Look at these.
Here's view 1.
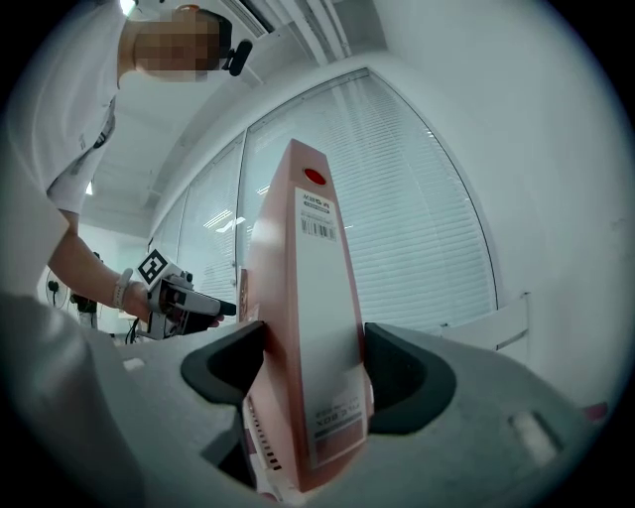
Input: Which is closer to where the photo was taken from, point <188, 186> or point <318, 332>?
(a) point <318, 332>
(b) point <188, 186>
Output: a
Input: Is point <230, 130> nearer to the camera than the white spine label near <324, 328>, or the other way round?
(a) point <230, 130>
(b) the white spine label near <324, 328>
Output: b
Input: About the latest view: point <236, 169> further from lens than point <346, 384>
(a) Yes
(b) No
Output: a
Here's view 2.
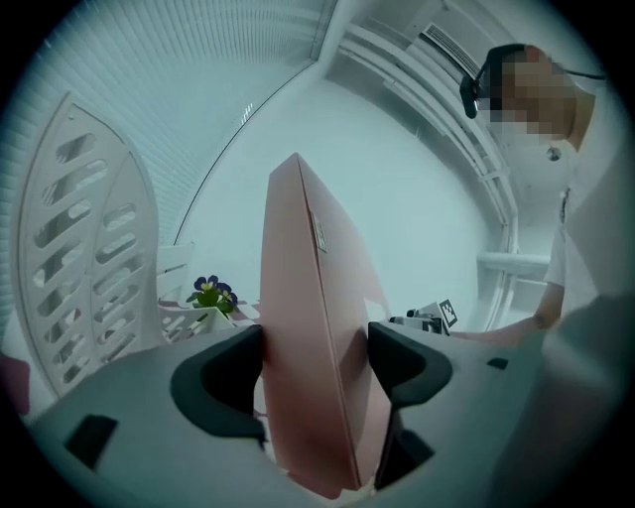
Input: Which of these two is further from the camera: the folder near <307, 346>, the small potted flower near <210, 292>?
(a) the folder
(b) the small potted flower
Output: b
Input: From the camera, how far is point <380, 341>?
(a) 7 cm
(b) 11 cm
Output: a
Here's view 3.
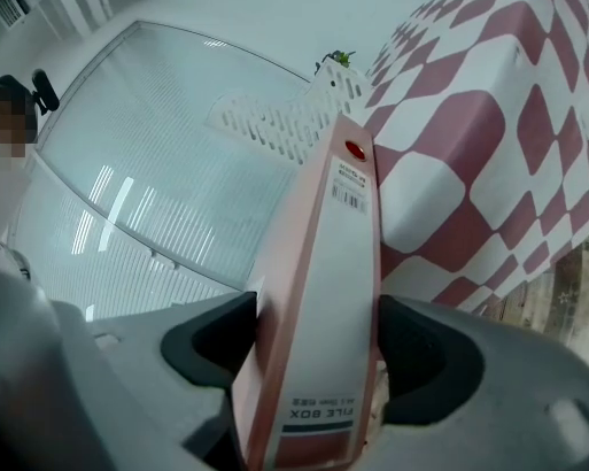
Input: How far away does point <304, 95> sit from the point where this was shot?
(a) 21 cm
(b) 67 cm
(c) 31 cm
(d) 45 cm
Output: c
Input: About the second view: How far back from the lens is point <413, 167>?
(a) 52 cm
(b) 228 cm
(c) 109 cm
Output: c
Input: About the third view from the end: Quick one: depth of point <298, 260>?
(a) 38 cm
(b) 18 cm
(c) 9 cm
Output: c
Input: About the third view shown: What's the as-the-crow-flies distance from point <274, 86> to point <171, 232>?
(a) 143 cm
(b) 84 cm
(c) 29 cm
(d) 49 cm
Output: b
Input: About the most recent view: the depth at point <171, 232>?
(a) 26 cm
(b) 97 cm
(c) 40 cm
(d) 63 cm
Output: d
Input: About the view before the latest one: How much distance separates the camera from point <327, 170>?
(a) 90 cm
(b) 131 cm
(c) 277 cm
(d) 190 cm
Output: a
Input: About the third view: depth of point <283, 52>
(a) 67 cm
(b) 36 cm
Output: a
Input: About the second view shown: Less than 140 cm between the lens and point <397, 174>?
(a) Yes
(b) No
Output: a
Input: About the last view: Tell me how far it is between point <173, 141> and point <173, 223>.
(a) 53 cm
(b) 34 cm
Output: b
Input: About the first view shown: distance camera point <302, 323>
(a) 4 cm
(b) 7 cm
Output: b
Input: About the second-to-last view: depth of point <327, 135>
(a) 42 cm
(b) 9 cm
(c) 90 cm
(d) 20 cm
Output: c
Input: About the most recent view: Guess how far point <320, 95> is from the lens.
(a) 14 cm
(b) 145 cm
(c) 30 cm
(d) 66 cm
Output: c
